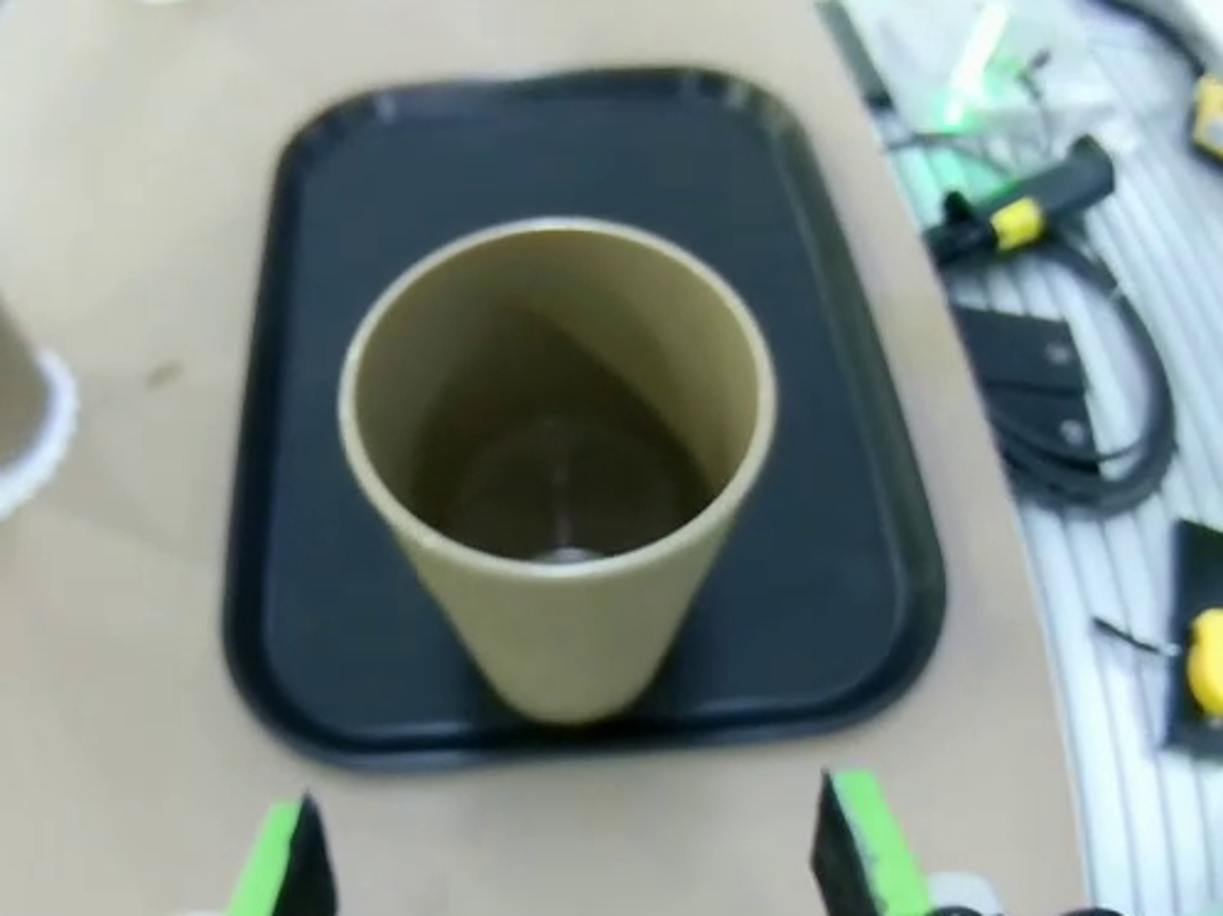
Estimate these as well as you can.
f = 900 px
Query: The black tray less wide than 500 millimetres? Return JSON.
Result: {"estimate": true}
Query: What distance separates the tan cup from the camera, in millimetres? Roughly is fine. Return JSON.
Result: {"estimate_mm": 281}
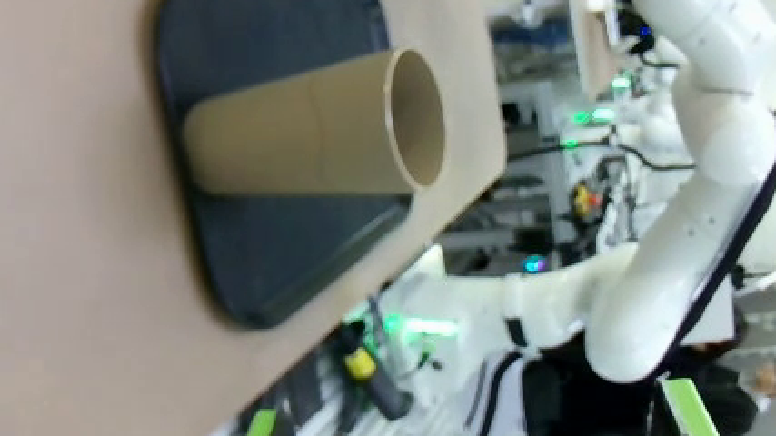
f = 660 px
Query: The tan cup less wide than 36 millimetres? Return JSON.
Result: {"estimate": false}
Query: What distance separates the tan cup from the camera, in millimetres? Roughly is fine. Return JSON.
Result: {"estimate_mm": 365}
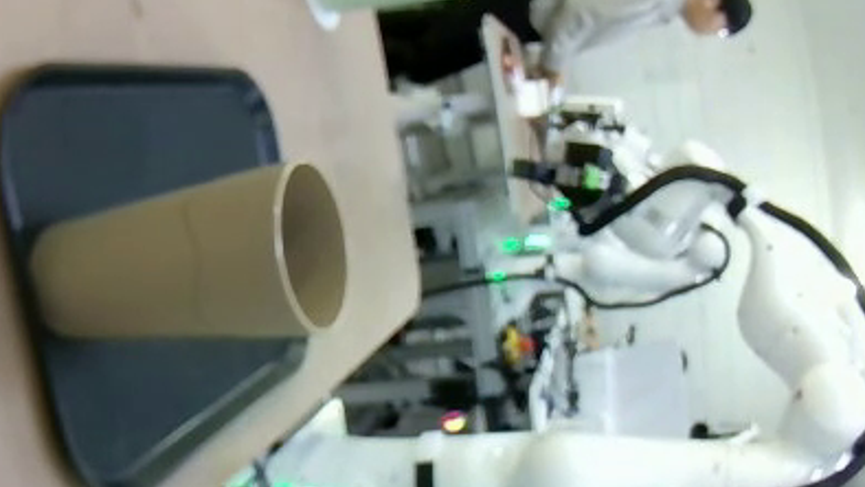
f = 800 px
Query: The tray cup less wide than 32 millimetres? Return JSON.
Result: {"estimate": false}
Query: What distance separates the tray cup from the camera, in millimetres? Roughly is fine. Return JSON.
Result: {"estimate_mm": 363}
